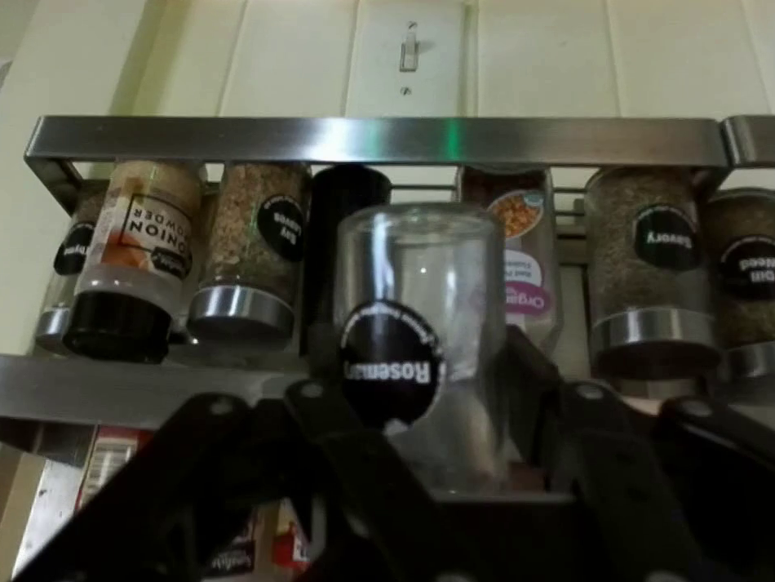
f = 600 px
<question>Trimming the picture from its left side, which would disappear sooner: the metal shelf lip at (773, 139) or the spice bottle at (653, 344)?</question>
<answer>the spice bottle</answer>
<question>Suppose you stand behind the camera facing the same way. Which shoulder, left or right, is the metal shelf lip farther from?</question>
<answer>left</answer>
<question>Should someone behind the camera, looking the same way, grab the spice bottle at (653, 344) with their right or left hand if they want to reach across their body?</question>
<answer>left</answer>
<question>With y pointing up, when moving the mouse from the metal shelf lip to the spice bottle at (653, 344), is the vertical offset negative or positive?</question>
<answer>negative</answer>
